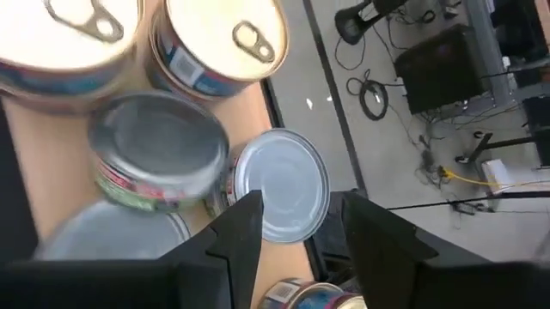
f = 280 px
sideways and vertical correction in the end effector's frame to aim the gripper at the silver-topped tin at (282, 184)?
left 8 millimetres / down 36 millimetres
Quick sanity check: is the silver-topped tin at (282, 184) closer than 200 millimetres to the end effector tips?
yes
